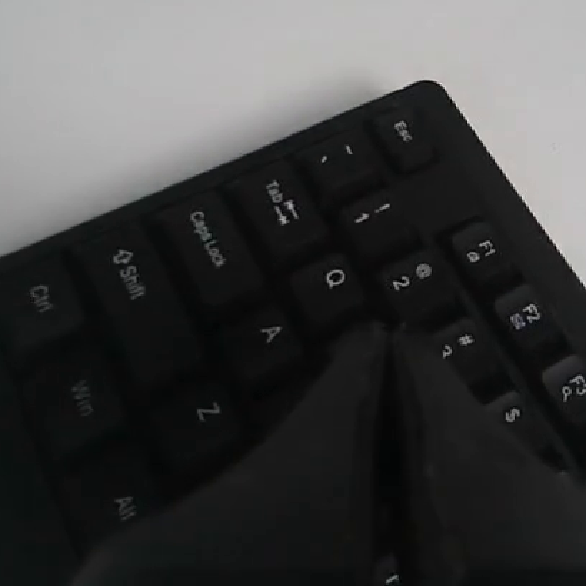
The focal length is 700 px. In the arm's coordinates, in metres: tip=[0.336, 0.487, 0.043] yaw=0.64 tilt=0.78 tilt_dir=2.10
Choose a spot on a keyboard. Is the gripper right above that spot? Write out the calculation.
Keyboard: pixel (113, 360)
Where the gripper would land: (354, 448)
Offset right in the image ~ -0.054 m
Offset up in the image ~ 0.016 m
Image right, in the arm's axes = (cos(yaw), sin(yaw)) = (cos(0.64), sin(0.64)) = (0.802, 0.597)
Image up, in the arm's axes = (-sin(yaw), cos(yaw)) = (-0.597, 0.802)
Move = offset right * image right + offset up * image up = -0.054 * (0.802, 0.597) + 0.016 * (-0.597, 0.802) = (-0.053, -0.019) m
Target = tip + move = (0.336, 0.487) + (-0.053, -0.019) = (0.283, 0.468) m
Distance to move = sqrt((-0.053)**2 + (-0.019)**2) = 0.056 m
Lined up (within 0.02 m)? 0.056 >= 0.02, so no
